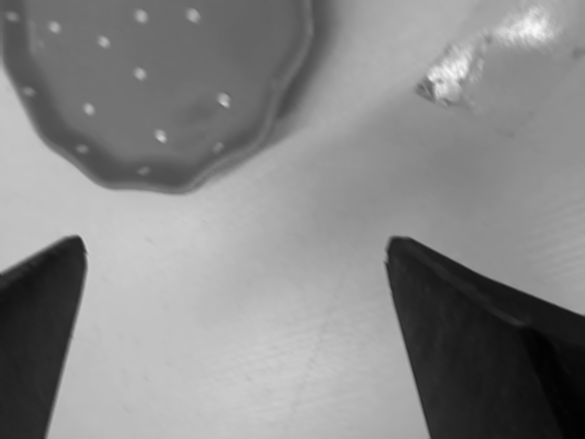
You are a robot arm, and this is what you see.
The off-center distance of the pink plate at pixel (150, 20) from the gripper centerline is 0.04 m left.
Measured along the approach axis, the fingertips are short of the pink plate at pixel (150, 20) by 0.15 m.
